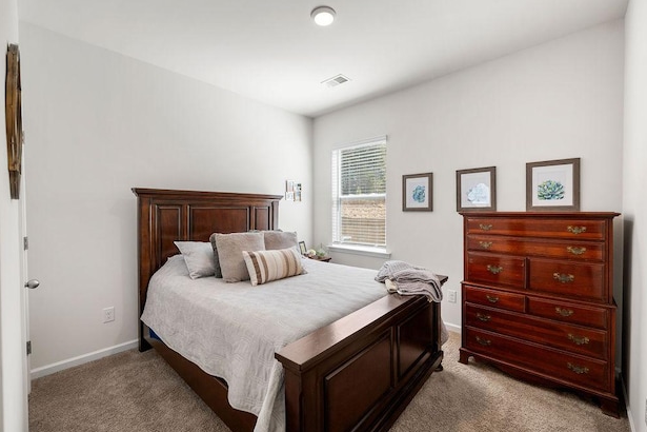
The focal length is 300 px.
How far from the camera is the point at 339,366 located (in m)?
1.41

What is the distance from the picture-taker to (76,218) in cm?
249

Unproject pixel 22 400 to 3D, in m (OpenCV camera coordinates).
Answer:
(-1.33, 0.81, 1.35)

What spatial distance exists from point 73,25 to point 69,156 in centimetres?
99

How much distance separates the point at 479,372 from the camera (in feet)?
7.74

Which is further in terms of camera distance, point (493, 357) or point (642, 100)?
point (493, 357)

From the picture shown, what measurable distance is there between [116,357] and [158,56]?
2688 millimetres

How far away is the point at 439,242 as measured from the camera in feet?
10.6

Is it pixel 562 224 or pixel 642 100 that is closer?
pixel 642 100

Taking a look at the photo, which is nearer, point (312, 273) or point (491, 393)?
point (491, 393)

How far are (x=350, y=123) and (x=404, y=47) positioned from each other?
148cm

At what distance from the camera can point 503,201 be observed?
2809mm

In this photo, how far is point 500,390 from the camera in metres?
2.13

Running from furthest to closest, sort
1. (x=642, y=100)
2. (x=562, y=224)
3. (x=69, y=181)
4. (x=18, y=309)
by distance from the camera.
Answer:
(x=69, y=181) → (x=562, y=224) → (x=642, y=100) → (x=18, y=309)

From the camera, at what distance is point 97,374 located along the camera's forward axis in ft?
7.73

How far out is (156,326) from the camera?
2.42 metres

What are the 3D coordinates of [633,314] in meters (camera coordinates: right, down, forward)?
(1.87, 0.59, 1.83)

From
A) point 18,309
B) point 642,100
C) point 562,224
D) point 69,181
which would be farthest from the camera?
point 69,181

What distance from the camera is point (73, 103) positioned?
97.0 inches

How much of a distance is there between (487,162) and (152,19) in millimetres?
3053

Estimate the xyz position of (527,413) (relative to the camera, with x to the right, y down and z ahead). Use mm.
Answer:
(1271, 1228, 1896)

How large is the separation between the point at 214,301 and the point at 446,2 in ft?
8.25

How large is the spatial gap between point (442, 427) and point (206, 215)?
2644mm
